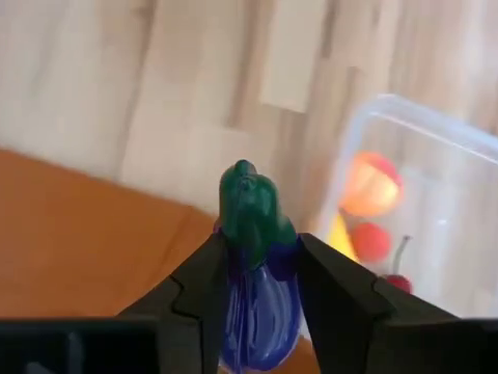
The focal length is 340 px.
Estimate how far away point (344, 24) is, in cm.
29.0
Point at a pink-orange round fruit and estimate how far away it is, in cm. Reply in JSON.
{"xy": [372, 188], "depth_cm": 24.0}
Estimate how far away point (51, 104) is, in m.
0.246
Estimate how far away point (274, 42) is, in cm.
27.8
